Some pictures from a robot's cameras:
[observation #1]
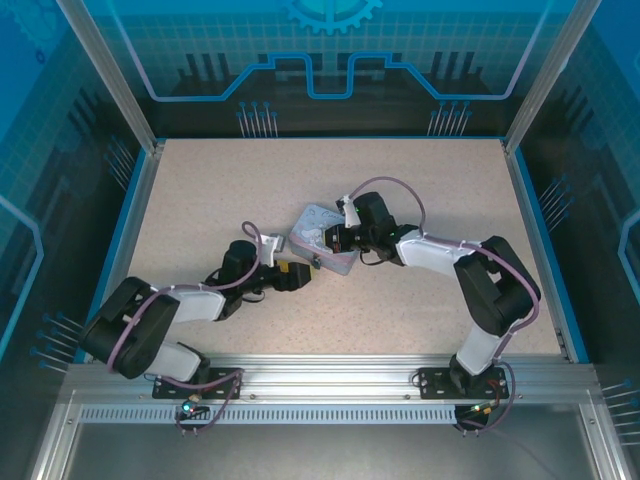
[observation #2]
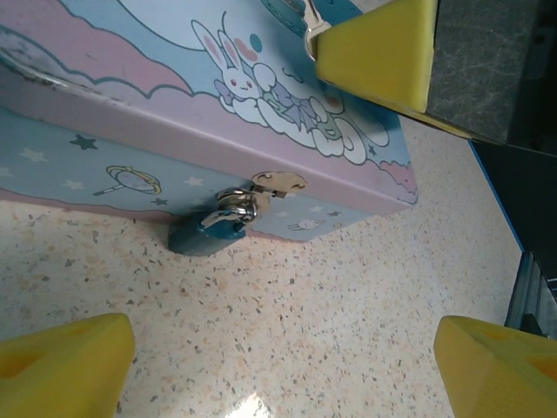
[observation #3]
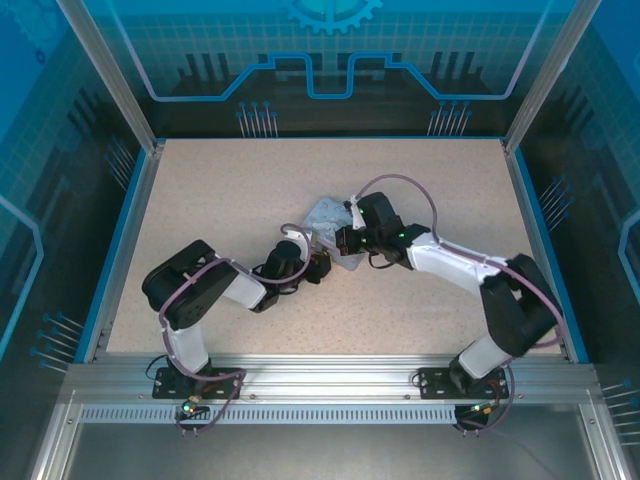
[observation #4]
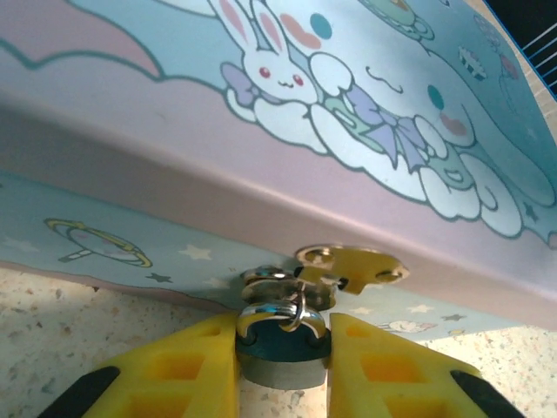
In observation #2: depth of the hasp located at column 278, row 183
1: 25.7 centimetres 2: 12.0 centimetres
2
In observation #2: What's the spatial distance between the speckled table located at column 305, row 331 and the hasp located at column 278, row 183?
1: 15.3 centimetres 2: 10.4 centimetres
2
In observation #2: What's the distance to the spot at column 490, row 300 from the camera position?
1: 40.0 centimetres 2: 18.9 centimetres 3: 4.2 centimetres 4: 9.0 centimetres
1
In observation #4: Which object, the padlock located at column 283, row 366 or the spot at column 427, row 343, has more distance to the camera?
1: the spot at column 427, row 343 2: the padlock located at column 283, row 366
1
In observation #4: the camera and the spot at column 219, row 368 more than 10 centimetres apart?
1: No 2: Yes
1
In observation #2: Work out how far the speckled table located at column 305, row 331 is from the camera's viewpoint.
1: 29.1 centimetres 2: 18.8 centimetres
2
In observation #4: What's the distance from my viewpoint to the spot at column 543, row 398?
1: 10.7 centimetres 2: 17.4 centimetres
2
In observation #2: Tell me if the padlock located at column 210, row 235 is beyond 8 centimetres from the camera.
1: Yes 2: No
1
